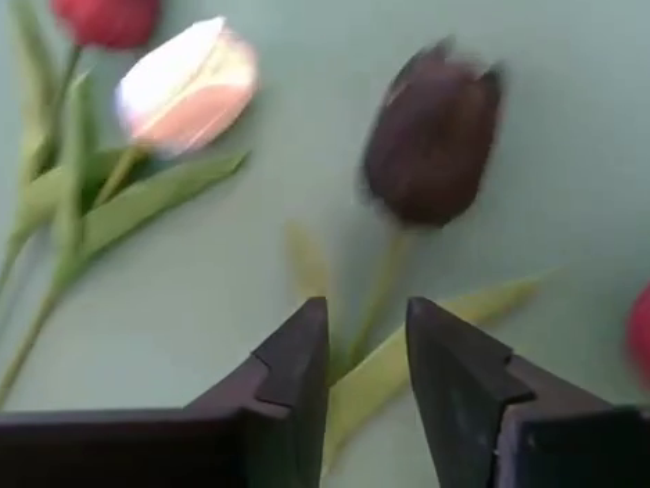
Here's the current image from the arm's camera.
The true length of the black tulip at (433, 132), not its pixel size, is 1.7 inches.
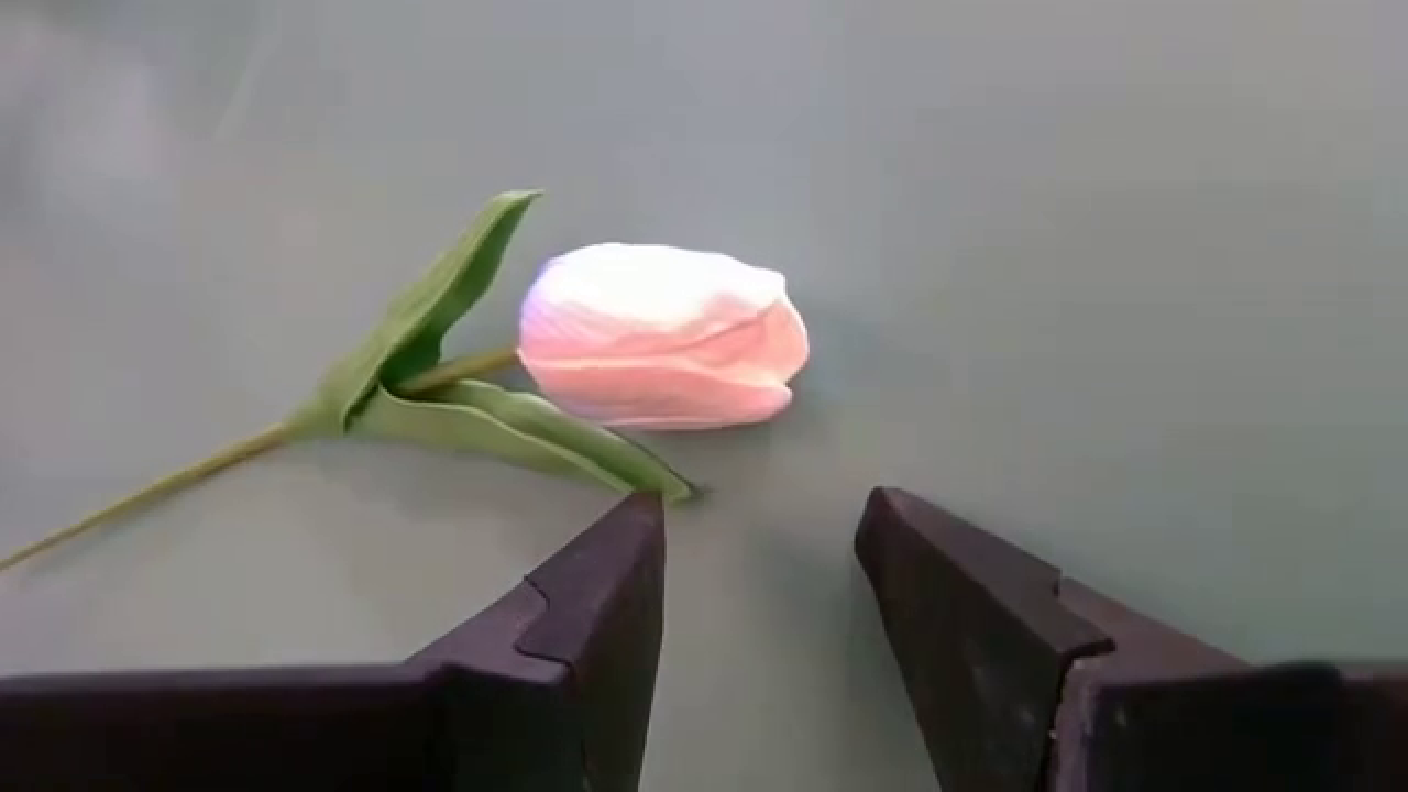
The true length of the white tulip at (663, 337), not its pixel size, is 1.6 inches.
